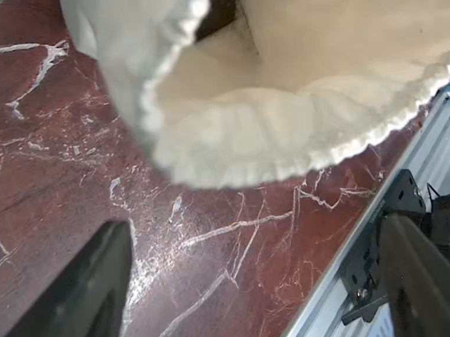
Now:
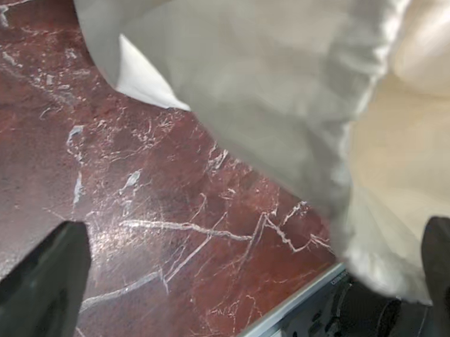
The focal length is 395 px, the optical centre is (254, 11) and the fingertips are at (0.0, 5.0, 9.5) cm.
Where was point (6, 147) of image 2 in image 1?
[60, 223]
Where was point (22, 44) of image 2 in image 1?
[42, 129]
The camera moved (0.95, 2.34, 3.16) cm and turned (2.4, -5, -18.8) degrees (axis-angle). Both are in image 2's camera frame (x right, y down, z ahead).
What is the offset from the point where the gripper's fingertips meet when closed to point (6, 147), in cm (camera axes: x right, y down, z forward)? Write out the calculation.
In image 1: (60, 223)
Lens distortion: small, but non-square pixels can throw off triangulation
Estimated depth ~ 28.1 cm
Right of the camera ~ -17.7 cm
Down from the camera ~ 9.1 cm
Offset = (right, down, depth) - fingertips = (-17.7, 9.1, 28.1) - (0.0, 5.0, 9.5) = (-17.7, 4.1, 18.6) cm
Between the fingers? no
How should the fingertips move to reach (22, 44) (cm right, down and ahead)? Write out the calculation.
In image 1: (42, 129)
Lens distortion: small, but non-square pixels can throw off triangulation
Estimated depth ~ 29.2 cm
Right of the camera = (x - centre x) * depth / focal length = (22 - 254) * 29.2 / 395 = -17.2 cm
Down from the camera = (y - centre y) * depth / focal length = (44 - 11) * 29.2 / 395 = 2.4 cm
Offset = (right, down, depth) - fingertips = (-17.2, 2.4, 29.2) - (0.0, 5.0, 9.5) = (-17.2, -2.6, 19.7) cm
Between the fingers? no
